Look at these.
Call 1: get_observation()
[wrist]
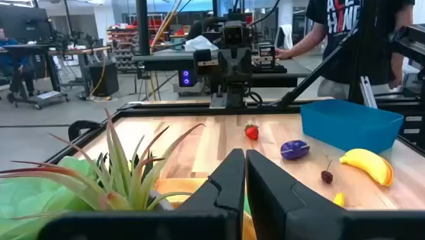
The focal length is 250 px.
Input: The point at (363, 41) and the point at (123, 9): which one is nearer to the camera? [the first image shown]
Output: The point at (363, 41).
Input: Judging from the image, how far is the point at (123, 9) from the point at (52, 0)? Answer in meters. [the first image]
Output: ~1.02 m
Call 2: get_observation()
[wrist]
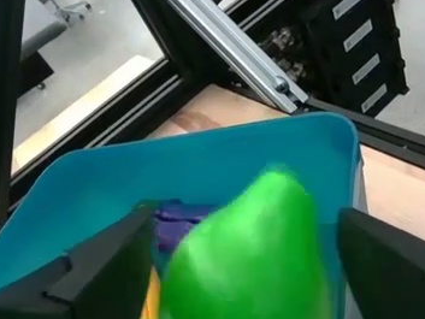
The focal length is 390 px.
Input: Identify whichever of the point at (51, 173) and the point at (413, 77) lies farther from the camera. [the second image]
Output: The point at (413, 77), it's more distant.
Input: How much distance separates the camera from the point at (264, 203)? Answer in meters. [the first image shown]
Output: Roughly 0.07 m from the viewpoint.
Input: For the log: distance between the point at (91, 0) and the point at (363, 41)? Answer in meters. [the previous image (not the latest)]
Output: approx 4.42 m
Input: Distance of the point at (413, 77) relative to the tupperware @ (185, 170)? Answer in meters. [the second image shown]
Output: Roughly 1.48 m in a straight line.
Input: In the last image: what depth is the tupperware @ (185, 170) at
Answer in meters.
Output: I'd say 0.23 m.
